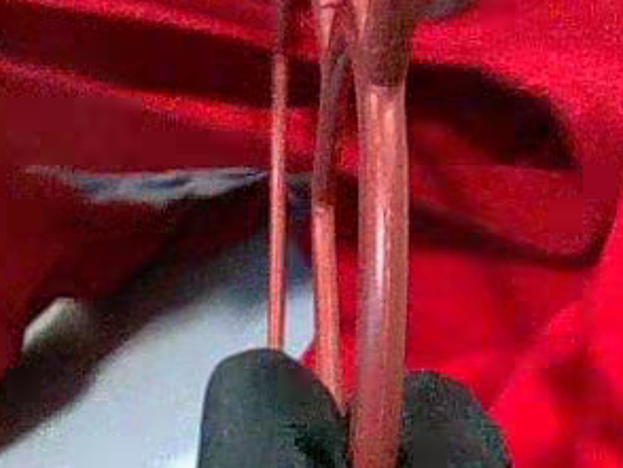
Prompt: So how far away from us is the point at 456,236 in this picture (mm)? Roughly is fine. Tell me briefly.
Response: Depth: 275 mm.

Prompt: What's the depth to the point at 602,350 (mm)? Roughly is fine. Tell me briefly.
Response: I'd estimate 187 mm.

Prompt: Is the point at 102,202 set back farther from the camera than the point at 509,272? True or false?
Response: True

